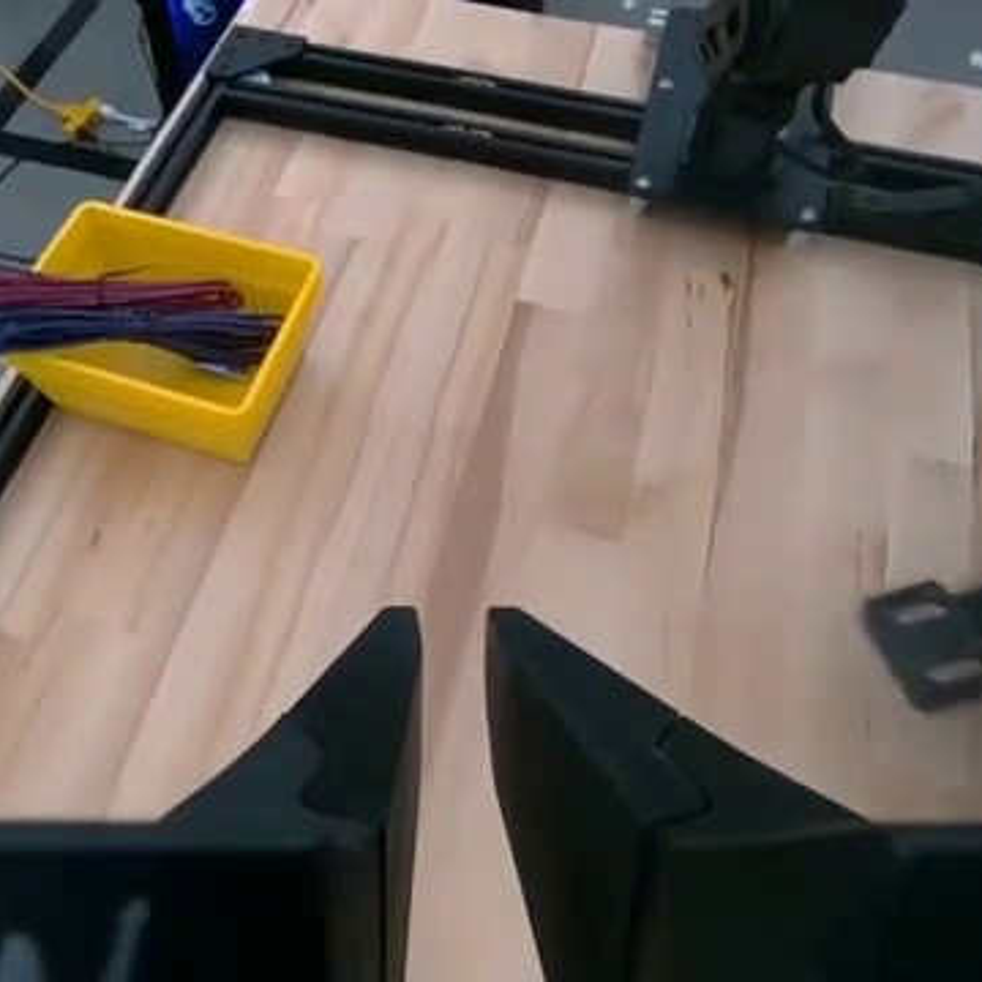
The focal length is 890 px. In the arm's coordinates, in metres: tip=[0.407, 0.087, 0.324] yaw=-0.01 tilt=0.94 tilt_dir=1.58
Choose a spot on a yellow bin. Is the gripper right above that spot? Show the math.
Yellow bin: pixel (135, 385)
Spot straight below the gripper: (420, 966)
Gap right in the image ≈ -0.142 m
Gap up in the image ≈ 0.255 m
Image right, in the arm's axes = (cos(yaw), sin(yaw)) = (cos(-0.01), sin(-0.01)) = (1.000, -0.010)
Image up, in the arm's axes = (-sin(yaw), cos(yaw)) = (0.010, 1.000)
Move = gap right · image right + gap up · image up = -0.142 · (1.000, -0.010) + 0.255 · (0.010, 1.000) = (-0.139, 0.256) m
New position = tip + move = (0.407, 0.087) + (-0.139, 0.256) = (0.268, 0.343) m
Distance to move = √((-0.139)² + 0.256²) = 0.291 m
Lined up (within 0.02 m)? 0.291 ≥ 0.02, so no
